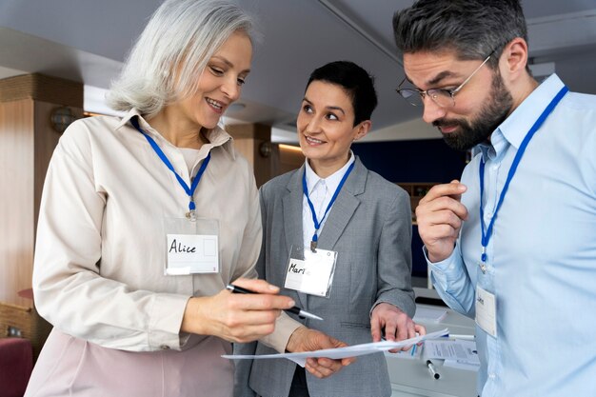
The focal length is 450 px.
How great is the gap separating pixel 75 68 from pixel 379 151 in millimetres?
8751

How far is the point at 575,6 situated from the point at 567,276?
184 inches

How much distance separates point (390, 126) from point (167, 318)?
11.4 meters

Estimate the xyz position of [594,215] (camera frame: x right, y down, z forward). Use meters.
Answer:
(0.68, 0.04, 1.04)

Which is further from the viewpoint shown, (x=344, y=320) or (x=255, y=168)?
(x=255, y=168)

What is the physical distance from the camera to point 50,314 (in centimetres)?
103

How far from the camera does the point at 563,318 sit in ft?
3.44

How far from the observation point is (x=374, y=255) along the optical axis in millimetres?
1871

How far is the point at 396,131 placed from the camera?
11930mm

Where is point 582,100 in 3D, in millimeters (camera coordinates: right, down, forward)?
(707, -244, 1119)

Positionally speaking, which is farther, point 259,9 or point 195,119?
point 259,9

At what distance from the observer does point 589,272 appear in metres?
1.04

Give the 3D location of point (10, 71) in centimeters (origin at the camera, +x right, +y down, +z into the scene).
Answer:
(-302, -133, 473)

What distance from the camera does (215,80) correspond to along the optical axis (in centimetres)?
129

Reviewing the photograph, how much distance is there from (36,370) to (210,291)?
45cm

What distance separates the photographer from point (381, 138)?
39.6ft

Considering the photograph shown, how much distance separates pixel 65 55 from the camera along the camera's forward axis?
423 centimetres

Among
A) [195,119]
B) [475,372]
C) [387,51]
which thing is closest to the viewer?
[195,119]

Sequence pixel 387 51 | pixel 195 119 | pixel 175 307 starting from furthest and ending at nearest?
1. pixel 387 51
2. pixel 195 119
3. pixel 175 307

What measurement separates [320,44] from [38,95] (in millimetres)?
3212

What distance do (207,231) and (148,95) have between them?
41cm

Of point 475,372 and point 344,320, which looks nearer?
point 344,320

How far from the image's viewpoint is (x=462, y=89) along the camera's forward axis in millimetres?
1248
